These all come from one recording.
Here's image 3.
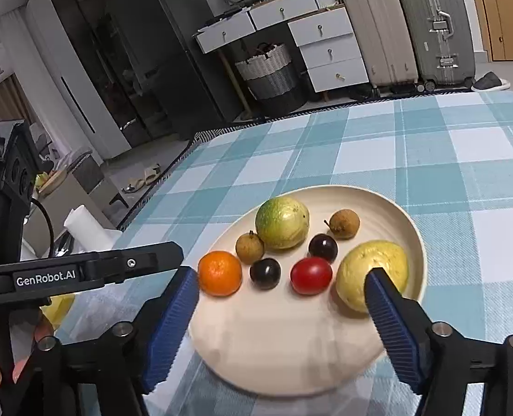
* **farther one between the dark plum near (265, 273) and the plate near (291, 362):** the dark plum
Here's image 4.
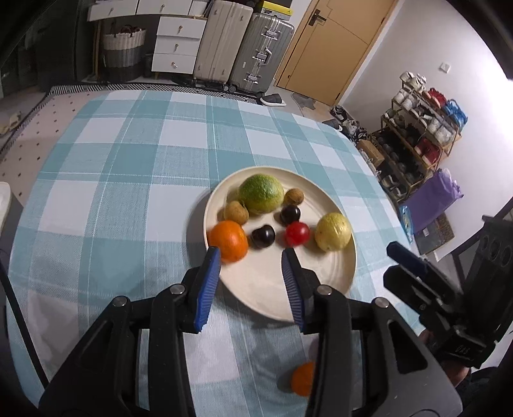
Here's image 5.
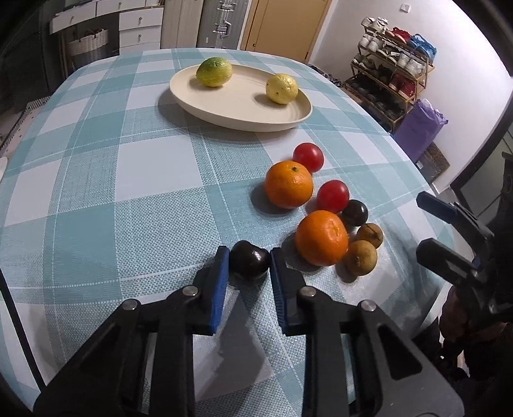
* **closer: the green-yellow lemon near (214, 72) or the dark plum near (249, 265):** the dark plum
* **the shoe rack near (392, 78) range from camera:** 1205 mm
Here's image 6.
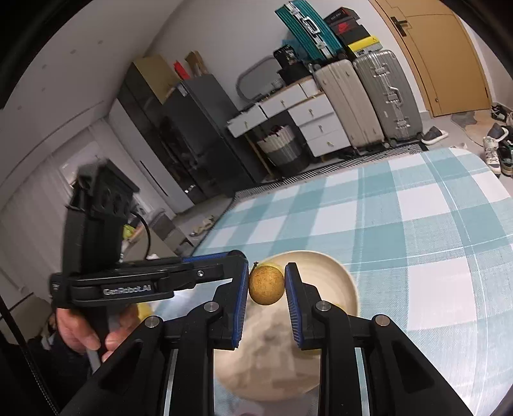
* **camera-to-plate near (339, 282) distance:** 209 mm
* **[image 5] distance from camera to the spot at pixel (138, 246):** 134 mm
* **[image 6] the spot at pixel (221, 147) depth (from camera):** 2121 mm
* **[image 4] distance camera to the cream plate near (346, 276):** 236 mm
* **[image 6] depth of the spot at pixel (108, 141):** 2648 mm
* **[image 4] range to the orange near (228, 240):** 193 mm
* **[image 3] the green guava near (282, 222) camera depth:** 247 mm
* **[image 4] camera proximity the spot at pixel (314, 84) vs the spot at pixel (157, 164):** the spot at pixel (157, 164)
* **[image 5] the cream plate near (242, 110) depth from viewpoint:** 264 mm
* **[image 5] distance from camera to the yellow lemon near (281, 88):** 266 mm
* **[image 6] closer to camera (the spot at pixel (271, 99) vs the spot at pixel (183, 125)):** the spot at pixel (271, 99)
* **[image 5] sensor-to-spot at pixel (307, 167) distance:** 210 mm
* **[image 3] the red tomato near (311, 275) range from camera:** 209 mm
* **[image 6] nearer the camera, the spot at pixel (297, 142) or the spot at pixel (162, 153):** the spot at pixel (297, 142)
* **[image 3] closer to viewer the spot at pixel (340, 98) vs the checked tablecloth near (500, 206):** the checked tablecloth near (500, 206)
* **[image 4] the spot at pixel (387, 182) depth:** 1567 mm
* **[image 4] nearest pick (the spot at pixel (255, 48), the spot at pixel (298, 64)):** the spot at pixel (255, 48)
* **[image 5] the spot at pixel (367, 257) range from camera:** 149 mm
